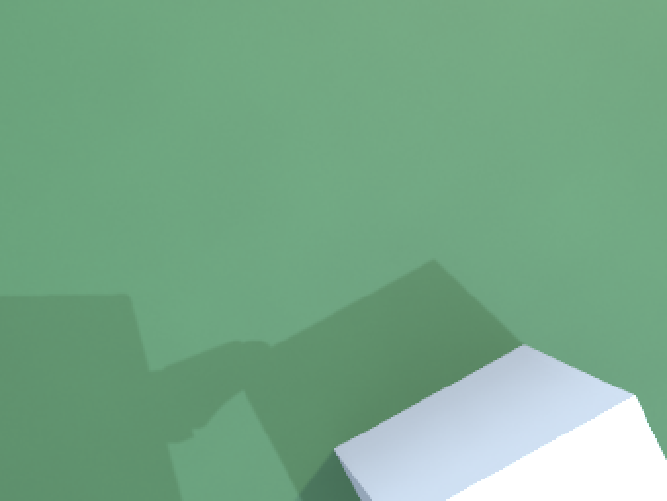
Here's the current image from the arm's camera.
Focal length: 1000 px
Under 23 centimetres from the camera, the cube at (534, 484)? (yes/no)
Yes.

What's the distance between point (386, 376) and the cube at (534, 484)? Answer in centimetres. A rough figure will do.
I'd say 4 centimetres.

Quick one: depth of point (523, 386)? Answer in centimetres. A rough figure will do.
18 centimetres, roughly.

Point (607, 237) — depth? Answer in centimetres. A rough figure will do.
The camera is 20 centimetres from point (607, 237).

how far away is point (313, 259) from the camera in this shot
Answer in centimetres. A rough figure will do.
Close to 19 centimetres.

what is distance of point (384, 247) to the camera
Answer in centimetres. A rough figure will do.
It's about 19 centimetres away.

